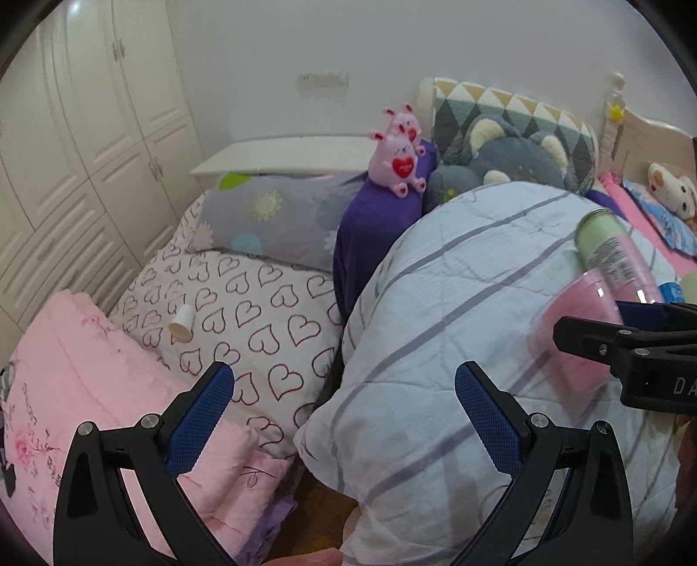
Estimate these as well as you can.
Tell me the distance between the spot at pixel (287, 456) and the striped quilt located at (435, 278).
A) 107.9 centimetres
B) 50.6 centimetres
B
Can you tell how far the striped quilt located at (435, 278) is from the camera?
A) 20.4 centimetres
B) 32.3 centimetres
A
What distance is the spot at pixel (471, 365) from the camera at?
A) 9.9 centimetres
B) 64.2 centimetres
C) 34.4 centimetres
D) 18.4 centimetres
A
